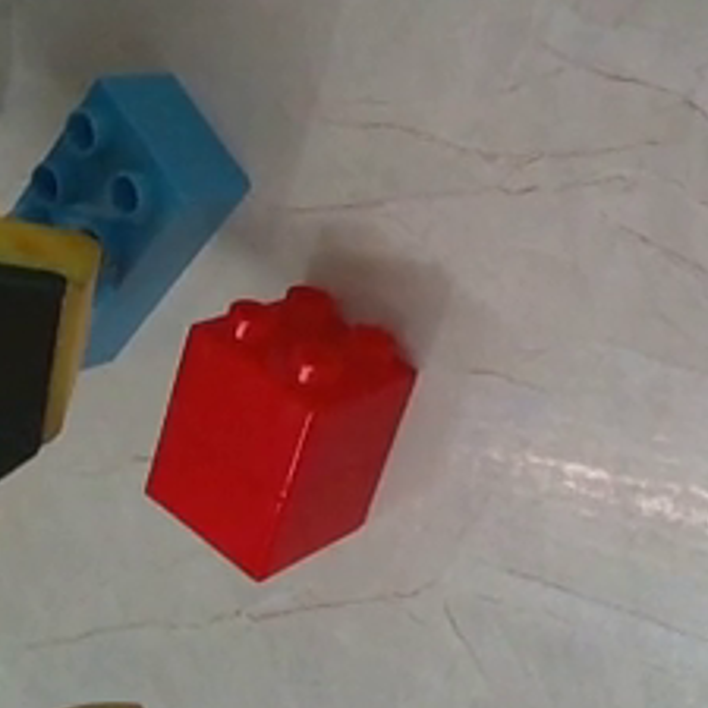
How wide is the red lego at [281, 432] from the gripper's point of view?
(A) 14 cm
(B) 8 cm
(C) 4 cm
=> C
